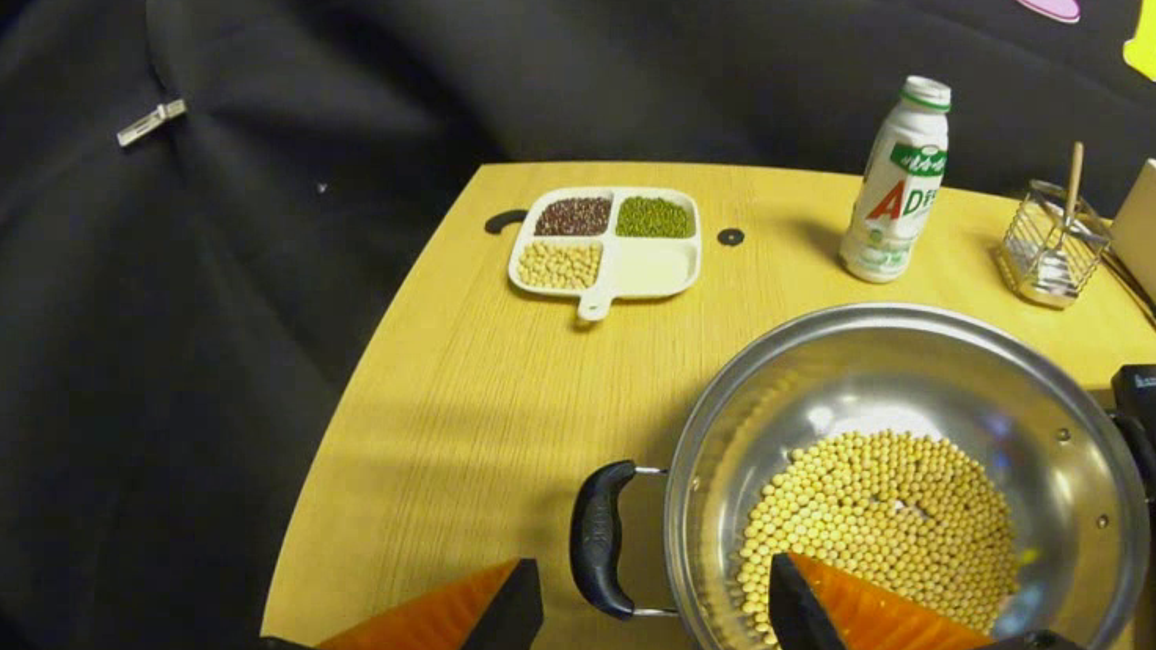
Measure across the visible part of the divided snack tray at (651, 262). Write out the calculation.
Real size ~ 15.9 cm
Opposite edges: (511, 254), (701, 254)
Size in the image = 701 - 511 = 190 px
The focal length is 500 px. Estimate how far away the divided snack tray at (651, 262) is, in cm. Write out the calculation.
Distance = focal length * real size / size in the image = 500 * 15.9 / 190 = 41.8 cm
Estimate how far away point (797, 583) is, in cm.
11.8
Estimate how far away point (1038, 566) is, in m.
0.20
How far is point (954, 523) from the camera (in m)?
0.24
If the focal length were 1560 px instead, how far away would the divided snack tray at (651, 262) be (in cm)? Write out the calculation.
Distance = focal length * real size / size in the image = 1560 * 15.9 / 190 = 130.5 cm
